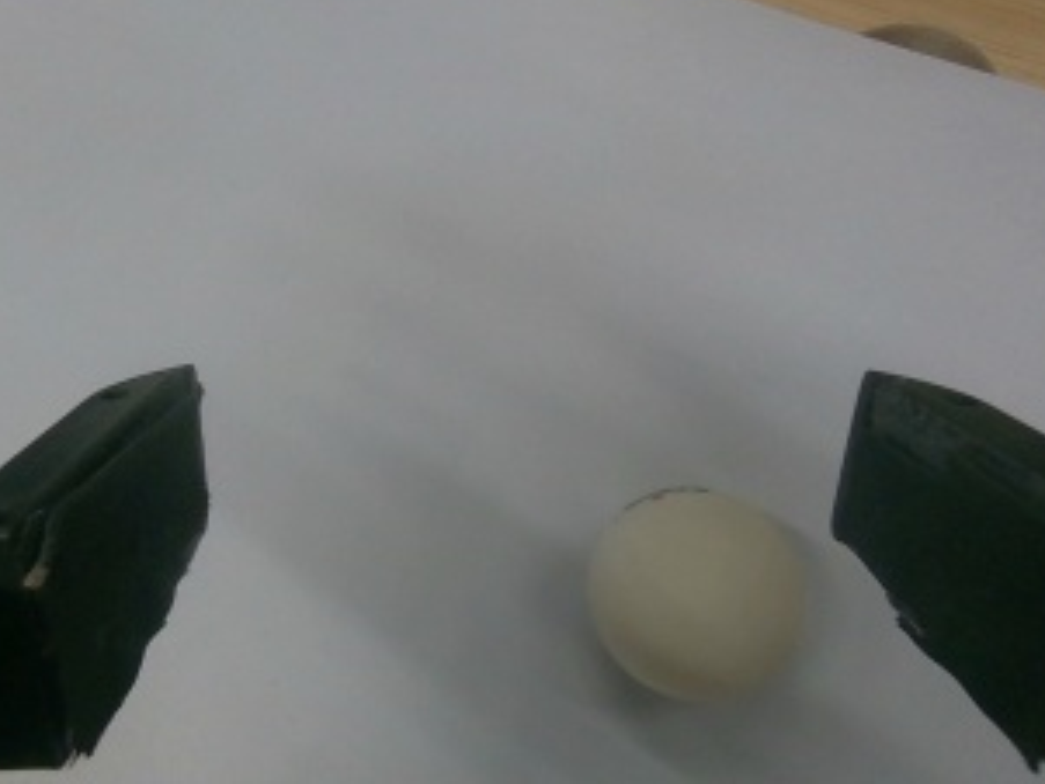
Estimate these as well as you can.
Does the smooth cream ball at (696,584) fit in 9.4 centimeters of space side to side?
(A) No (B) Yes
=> B
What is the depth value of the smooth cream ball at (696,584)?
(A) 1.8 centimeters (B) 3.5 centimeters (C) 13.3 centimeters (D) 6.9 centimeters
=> C
